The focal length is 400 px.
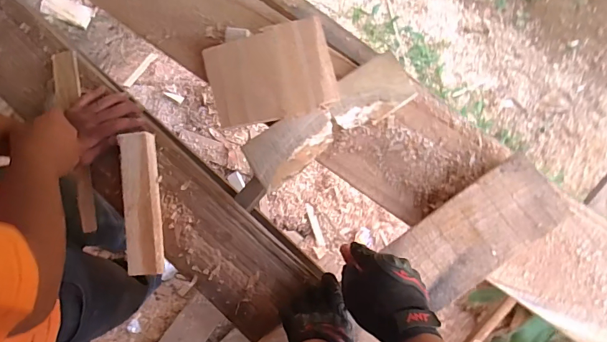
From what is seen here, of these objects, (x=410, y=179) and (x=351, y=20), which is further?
(x=351, y=20)

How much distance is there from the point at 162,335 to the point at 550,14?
224.5cm

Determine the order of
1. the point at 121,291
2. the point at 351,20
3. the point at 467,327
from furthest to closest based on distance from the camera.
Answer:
the point at 351,20 > the point at 467,327 > the point at 121,291

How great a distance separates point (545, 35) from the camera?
83.04 inches

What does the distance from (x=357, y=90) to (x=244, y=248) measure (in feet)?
1.050

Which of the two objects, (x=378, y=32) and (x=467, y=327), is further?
(x=378, y=32)

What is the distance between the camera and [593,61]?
2091 mm

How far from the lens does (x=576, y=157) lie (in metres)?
1.979

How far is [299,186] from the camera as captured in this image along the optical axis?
4.526 feet

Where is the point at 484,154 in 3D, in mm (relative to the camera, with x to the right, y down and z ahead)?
(292, -25, 677)

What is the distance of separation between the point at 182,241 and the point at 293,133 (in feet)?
0.863

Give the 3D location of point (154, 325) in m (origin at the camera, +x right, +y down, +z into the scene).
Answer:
(-0.483, 0.500, 1.250)

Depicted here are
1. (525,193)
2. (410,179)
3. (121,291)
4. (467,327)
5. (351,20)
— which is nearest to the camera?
(525,193)

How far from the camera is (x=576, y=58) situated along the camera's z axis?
2.101 m

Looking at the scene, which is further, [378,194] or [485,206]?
[378,194]

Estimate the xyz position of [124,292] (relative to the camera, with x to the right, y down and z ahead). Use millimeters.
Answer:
(-349, 236, 753)

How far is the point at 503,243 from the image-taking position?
597 millimetres

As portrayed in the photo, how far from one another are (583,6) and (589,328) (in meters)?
1.973

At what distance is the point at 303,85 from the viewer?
2.156 feet

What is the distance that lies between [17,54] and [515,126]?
1.971 meters

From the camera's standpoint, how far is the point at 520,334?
3.914 ft

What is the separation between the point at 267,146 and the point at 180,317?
0.816 m

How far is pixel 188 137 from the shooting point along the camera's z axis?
4.333 ft
